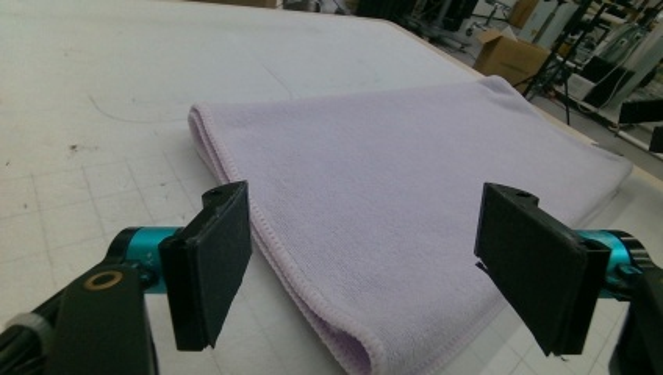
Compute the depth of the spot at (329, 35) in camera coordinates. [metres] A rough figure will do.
Approx. 0.45 metres.
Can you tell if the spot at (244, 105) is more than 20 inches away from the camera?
No.
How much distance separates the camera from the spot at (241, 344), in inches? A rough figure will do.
Approx. 5 inches.
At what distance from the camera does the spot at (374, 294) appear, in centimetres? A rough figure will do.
Approx. 15 centimetres.
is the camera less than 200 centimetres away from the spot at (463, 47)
No.
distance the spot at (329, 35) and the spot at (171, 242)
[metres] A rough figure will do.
Approx. 0.44 metres.
